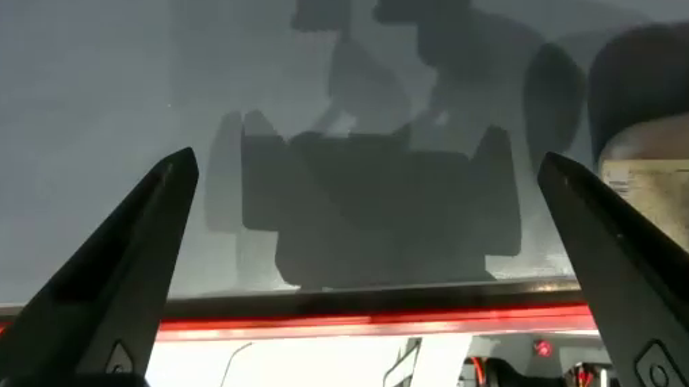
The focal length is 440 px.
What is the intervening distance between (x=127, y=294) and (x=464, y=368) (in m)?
0.905

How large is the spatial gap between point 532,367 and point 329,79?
0.877 metres

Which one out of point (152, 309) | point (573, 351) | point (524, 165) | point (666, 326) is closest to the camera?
point (666, 326)

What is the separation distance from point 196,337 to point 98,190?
0.071 m

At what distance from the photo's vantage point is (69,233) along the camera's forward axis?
0.178m

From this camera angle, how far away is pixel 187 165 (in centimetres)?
12.5

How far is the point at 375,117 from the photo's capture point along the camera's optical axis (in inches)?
6.43

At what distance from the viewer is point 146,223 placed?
3.86 inches

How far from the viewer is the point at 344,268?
6.58 inches

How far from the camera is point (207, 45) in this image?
0.557 ft

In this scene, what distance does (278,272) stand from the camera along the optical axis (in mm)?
169

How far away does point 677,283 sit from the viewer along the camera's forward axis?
85mm

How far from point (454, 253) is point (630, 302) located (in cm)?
7.4

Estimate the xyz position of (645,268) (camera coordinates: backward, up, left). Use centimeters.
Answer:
(-8.8, -1.5, -5.9)

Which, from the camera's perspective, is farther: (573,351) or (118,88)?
(573,351)

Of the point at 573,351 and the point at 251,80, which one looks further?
the point at 573,351

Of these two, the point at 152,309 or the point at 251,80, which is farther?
the point at 251,80

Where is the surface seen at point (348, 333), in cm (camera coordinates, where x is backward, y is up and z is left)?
(-17.0, -5.3, -0.2)

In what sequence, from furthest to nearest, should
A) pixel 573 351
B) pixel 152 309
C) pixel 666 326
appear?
pixel 573 351 > pixel 152 309 > pixel 666 326

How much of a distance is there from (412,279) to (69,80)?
6.19 inches

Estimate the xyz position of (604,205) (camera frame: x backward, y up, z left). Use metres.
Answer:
(-0.106, -0.003, -0.062)

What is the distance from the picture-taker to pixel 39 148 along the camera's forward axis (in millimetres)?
179

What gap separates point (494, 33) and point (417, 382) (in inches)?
33.38
